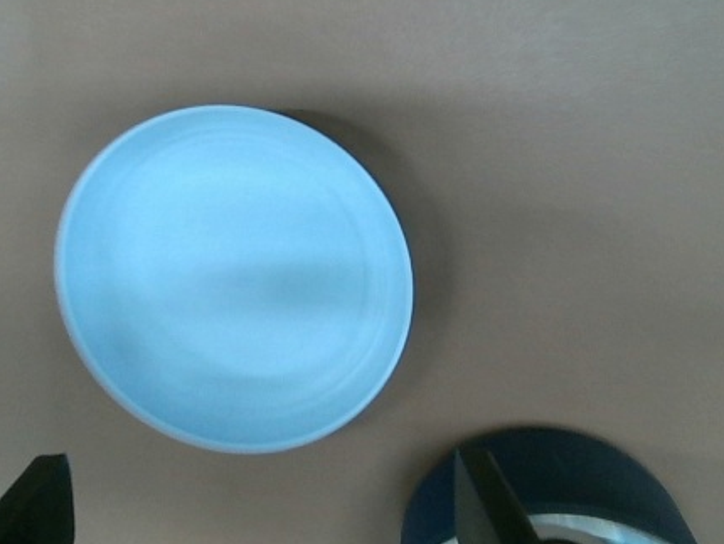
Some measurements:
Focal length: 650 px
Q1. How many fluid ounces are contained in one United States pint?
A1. One United States pint contains 16 United States fluid ounces.

Q2. camera to the light blue plate @ (234,277) distance pls
Measure in millimeters.
A2. 377 mm

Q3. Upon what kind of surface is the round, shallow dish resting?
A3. The dish is resting on a plain, greyish-brown surface.

Q4. How far does the camera sit from the spot at pixel (250,186) in millimeters?
A4. 359 mm

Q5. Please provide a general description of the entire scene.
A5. A light blue plate lies on a plain greyish-brown surface, viewed from above. A dark, rounded object with a pale, shiny area is partly visible at the bottom edge towards the right. Dark parts that appear to be gripper fingers are visible along the lower edge of the image.

Q6. What is the distance between the camera and the spot at pixel (473,373) in millimeters?
A6. 379 mm

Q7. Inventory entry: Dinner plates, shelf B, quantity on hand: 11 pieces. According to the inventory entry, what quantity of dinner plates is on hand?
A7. The inventory entry states that 11 pieces are on hand.

